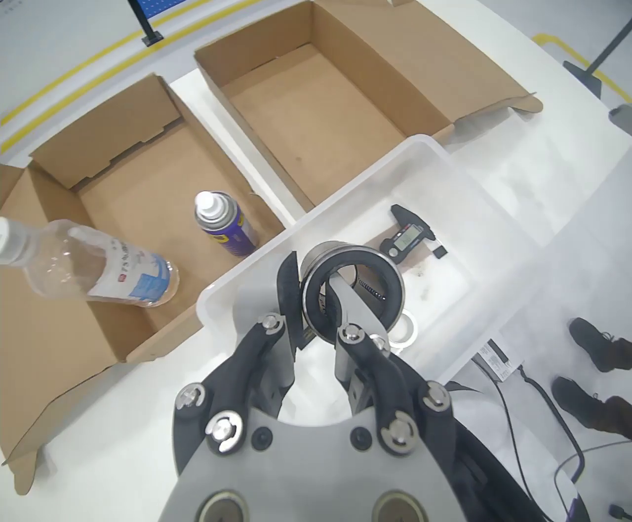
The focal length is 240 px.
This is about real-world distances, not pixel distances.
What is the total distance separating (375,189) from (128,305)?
33.5 cm

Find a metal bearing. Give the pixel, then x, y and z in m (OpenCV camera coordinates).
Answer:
(390, 297), at (0.044, 0.015, 0.131)

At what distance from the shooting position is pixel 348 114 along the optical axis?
37.1 centimetres

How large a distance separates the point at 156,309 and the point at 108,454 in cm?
18.3

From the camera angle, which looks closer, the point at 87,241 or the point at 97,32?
the point at 87,241

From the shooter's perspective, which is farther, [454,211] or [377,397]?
[454,211]

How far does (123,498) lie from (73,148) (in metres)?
0.457

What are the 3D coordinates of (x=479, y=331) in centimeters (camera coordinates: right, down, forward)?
(16.3, 5.8, 22.4)

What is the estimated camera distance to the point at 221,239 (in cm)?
24.7

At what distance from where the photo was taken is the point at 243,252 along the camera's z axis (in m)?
0.304

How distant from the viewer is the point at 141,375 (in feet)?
0.932

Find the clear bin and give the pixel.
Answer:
[316,214]

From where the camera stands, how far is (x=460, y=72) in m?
0.325

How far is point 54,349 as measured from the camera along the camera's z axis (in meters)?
0.247

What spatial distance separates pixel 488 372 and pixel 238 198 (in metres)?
1.104

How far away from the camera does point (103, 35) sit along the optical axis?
1.423 m

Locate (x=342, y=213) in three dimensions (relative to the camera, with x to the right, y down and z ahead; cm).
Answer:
(3.6, -6.7, 27.6)

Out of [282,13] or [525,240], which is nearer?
[525,240]

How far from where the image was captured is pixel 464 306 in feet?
0.997
